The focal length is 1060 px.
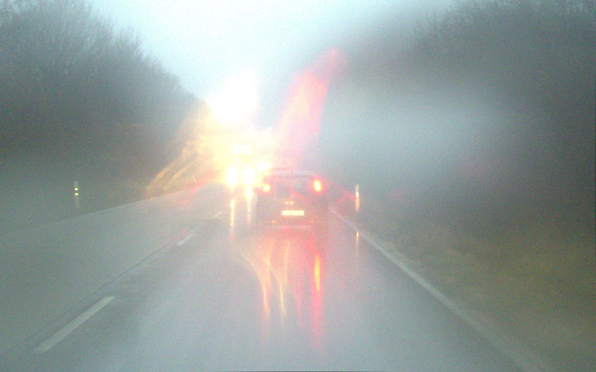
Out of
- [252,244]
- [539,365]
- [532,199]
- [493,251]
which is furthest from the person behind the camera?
[532,199]

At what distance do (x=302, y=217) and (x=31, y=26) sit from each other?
56.9 ft

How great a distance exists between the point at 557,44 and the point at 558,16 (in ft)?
3.44

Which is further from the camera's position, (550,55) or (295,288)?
(550,55)

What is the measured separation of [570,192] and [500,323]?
56.9ft

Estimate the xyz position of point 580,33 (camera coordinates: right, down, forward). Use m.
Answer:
(9.38, -4.87, 35.13)

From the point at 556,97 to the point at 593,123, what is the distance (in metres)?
7.48

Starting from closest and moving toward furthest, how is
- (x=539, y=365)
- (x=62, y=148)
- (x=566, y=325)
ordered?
(x=539, y=365) → (x=566, y=325) → (x=62, y=148)

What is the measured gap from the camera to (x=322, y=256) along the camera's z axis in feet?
76.5

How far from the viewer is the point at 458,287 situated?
1419 cm

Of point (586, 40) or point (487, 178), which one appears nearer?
point (487, 178)

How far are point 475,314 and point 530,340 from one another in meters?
1.89

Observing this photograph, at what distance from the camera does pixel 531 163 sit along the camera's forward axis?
30006 millimetres

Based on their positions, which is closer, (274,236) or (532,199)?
(274,236)

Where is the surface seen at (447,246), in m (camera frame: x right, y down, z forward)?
(2.85, 1.20, 19.98)

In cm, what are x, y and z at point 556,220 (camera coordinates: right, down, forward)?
(657, 95, 2685)

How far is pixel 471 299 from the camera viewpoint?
12.8 m

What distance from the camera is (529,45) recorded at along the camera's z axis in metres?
35.1

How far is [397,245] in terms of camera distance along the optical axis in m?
20.3

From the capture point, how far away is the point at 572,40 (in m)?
35.4

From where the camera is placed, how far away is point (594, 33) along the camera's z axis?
35099mm

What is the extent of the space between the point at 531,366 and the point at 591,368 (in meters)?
0.47

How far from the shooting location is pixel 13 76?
40291mm
